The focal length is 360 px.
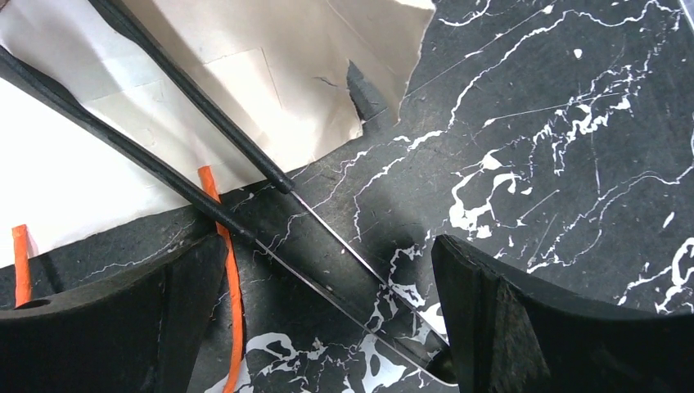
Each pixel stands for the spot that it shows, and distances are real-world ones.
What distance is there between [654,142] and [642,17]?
65 mm

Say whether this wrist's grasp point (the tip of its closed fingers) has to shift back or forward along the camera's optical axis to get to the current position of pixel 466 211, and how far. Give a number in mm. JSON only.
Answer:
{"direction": "forward", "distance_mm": 22}

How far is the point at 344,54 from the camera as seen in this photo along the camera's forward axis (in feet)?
0.524

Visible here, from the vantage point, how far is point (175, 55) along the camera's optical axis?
14.9cm

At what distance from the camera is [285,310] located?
15.9cm

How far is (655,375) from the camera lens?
0.049 metres

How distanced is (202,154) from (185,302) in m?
0.067

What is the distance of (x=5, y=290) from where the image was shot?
14.1 centimetres

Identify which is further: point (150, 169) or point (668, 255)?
point (668, 255)

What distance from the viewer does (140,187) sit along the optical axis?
148mm

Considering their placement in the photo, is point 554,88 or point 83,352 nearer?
point 83,352

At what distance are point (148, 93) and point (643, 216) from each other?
249 mm

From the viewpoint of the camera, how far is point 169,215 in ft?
0.493

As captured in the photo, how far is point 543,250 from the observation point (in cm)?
17.8

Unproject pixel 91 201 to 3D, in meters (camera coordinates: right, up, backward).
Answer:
(-0.106, 0.000, -0.145)

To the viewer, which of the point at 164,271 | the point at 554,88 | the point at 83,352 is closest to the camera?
the point at 83,352

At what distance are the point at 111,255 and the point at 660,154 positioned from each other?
272 millimetres

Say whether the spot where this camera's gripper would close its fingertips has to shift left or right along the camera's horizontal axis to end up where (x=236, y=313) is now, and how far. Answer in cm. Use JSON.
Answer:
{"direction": "left", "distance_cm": 4.0}

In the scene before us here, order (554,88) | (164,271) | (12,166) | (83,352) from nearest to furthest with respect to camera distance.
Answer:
(83,352) < (164,271) < (12,166) < (554,88)

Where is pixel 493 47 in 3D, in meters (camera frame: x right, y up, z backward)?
(0.071, 0.074, -0.171)

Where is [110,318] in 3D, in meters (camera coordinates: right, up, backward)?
(-0.050, -0.025, -0.075)

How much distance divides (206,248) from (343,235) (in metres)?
0.060

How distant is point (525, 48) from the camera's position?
0.174m

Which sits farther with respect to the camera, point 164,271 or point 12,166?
point 12,166

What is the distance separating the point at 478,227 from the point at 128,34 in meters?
0.176

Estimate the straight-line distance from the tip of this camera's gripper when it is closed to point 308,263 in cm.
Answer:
1.8

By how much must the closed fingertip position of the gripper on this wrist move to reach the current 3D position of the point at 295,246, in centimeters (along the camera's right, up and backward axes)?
(-1.5, -0.3, -1.0)
